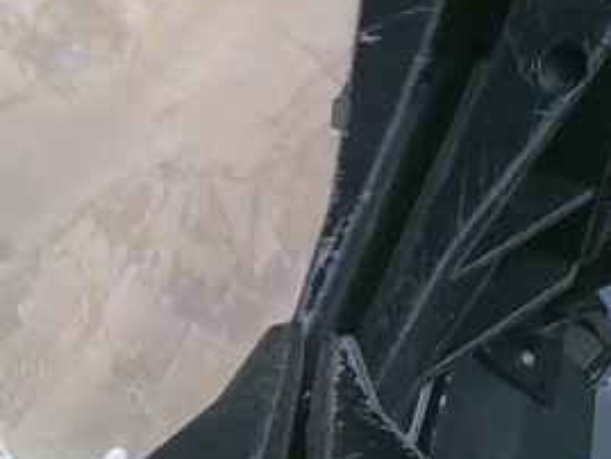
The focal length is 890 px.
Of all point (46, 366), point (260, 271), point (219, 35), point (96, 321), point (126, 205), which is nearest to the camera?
point (46, 366)

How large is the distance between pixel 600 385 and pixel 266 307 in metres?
0.279

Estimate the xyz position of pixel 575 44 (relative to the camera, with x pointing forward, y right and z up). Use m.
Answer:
(0.150, 0.047, 0.032)

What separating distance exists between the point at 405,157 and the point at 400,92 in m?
0.012

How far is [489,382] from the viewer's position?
0.524 metres

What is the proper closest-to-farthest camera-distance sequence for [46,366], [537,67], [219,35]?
[537,67], [46,366], [219,35]

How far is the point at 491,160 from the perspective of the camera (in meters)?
0.153

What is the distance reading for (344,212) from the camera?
162 mm

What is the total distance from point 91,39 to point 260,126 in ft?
0.342

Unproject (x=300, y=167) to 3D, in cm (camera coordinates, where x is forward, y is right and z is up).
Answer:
(50.9, -0.2, 3.6)

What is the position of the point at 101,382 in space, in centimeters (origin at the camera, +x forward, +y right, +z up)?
(37.0, -8.3, -6.2)

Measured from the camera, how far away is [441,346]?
16.6 centimetres

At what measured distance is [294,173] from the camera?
0.502 metres

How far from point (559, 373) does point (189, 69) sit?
30.1 cm

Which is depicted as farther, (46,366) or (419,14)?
(46,366)

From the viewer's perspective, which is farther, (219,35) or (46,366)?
(219,35)

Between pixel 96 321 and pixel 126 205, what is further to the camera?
pixel 126 205

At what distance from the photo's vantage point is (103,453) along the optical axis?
35.7 cm

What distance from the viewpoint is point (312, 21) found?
0.579 m

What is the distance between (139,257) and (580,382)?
0.324 m

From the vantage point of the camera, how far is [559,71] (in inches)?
6.02

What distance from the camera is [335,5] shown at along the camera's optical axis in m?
0.605

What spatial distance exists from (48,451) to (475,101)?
25.1 cm
